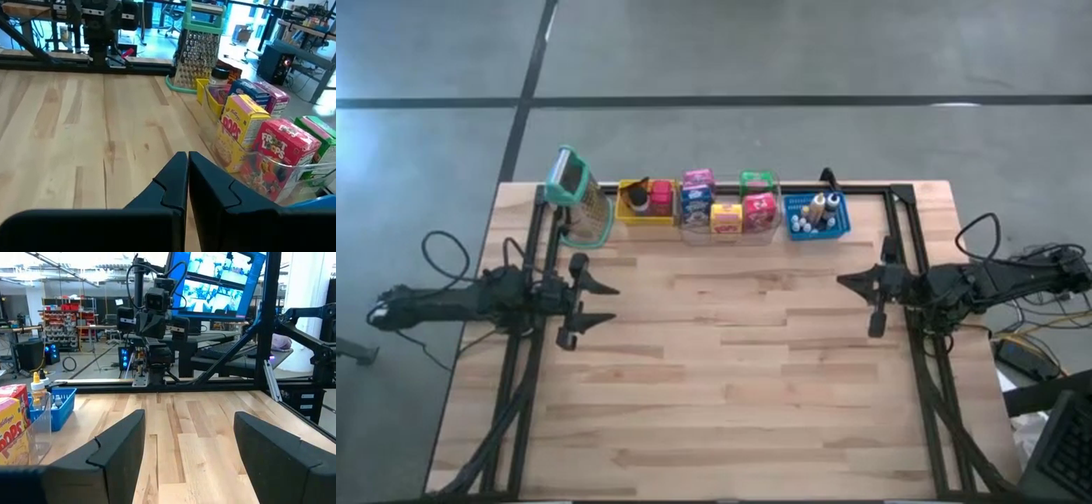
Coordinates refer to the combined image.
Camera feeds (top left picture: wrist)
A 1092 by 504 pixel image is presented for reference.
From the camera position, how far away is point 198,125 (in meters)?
0.54

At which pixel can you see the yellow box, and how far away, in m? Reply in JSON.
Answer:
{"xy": [241, 126], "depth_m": 0.370}

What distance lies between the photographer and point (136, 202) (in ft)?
0.21

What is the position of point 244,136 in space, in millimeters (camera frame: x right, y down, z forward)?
(123, 16, 367)

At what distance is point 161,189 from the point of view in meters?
0.07

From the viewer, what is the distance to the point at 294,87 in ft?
11.07

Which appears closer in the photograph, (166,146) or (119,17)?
(166,146)

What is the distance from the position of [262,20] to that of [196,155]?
5.21 meters

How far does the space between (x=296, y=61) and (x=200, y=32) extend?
11.354 feet

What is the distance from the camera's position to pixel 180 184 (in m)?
0.07

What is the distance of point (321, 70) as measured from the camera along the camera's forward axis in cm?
319.0

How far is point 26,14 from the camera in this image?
140.4 centimetres

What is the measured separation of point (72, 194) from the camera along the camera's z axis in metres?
0.34

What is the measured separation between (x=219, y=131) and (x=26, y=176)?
1.093 ft

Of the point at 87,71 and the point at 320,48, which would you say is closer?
the point at 87,71

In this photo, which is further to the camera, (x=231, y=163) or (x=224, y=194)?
(x=231, y=163)

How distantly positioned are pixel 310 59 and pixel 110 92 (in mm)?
3299

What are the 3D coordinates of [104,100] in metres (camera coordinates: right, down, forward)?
(-0.160, -0.064, 0.580)
